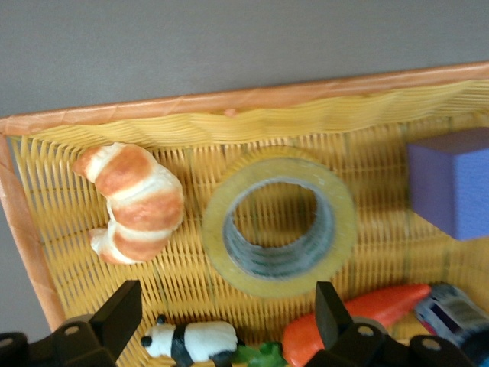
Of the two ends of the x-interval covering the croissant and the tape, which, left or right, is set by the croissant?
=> Left.
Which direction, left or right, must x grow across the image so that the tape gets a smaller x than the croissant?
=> Left.
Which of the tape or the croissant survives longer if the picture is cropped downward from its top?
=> The tape.
